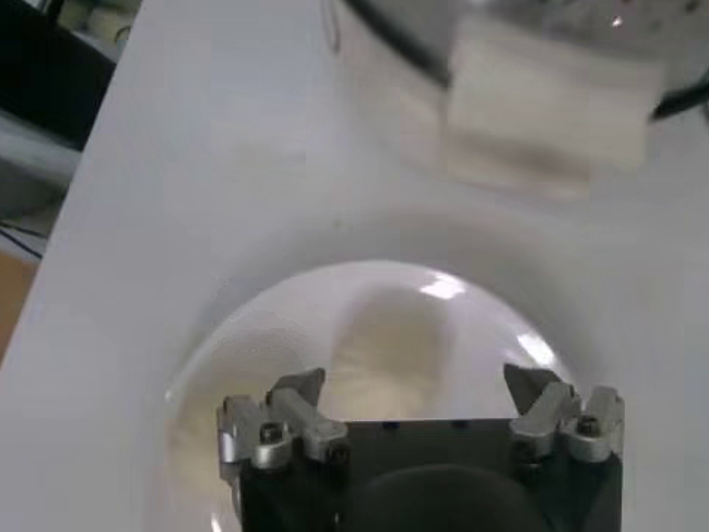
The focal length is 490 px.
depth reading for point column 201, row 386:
345 mm
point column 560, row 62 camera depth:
176 mm
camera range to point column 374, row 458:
151 mm
